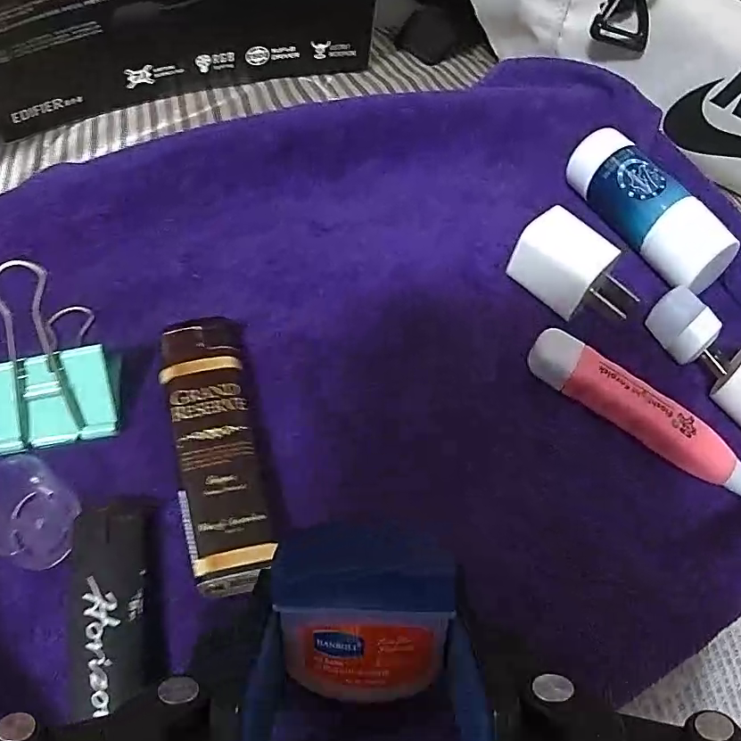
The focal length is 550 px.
**If only the left half of the picture were kept, would the pink tube be cropped out?**
yes

**Which way should a virtual pan shift the view, right or left, so that the pink tube drifts toward the edge?**
left

